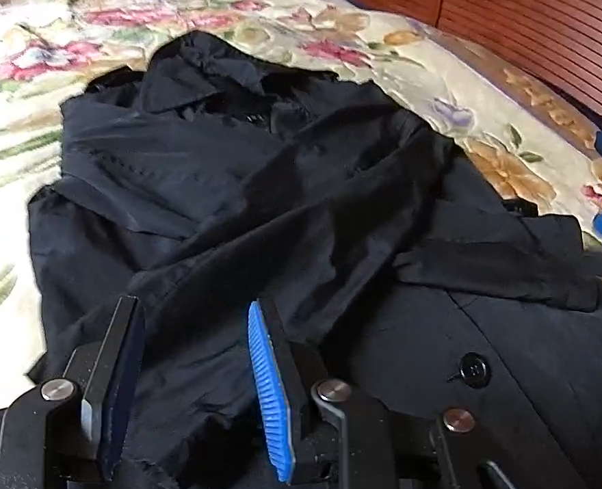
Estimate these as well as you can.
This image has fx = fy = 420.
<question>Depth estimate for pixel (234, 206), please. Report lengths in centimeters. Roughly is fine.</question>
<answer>approximately 30 cm</answer>
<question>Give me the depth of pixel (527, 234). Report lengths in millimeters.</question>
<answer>approximately 335 mm</answer>
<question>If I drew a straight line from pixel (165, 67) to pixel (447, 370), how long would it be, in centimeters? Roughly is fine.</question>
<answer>approximately 45 cm</answer>
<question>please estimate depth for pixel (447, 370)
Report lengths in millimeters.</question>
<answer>approximately 239 mm</answer>
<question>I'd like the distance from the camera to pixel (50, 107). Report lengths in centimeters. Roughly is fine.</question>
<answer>approximately 41 cm</answer>
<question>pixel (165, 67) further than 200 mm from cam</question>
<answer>yes</answer>
